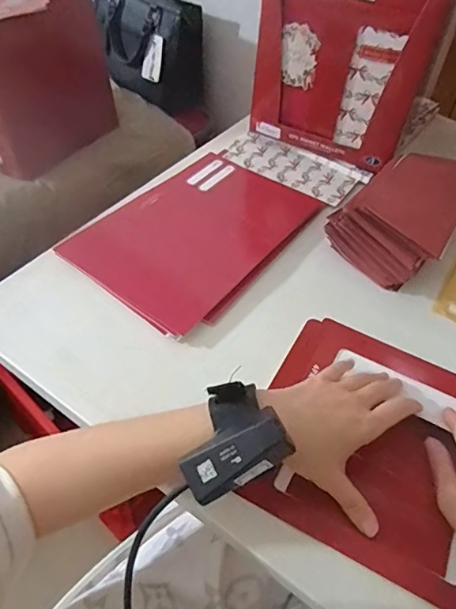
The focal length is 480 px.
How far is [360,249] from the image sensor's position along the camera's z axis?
0.51m

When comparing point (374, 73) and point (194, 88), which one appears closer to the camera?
point (374, 73)

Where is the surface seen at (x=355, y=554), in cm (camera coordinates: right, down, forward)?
(9.4, 18.4, 35.6)

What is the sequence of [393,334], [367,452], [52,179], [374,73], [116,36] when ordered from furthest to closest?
[116,36] → [52,179] → [374,73] → [393,334] → [367,452]

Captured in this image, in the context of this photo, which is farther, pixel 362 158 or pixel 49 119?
pixel 49 119

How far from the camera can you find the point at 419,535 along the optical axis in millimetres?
360

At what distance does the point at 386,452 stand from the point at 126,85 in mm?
937

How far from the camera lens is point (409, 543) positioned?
0.36 metres

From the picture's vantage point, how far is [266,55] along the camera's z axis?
2.044 feet

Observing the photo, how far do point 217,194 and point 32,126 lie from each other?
477mm

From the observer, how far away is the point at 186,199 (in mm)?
598

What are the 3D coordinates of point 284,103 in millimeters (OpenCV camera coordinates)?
(78, -273, 652)

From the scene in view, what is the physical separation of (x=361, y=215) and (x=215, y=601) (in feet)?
1.23

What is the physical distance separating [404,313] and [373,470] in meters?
0.19

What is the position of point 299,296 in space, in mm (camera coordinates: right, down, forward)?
(77, -9, 515)

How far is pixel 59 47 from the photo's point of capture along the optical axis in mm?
824

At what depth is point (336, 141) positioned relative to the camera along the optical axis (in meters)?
0.63

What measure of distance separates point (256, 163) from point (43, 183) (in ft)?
1.23

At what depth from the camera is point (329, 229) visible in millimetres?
537

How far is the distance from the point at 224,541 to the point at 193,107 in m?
0.94

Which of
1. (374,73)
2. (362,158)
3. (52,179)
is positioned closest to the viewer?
(374,73)

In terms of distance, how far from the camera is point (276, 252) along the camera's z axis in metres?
0.55
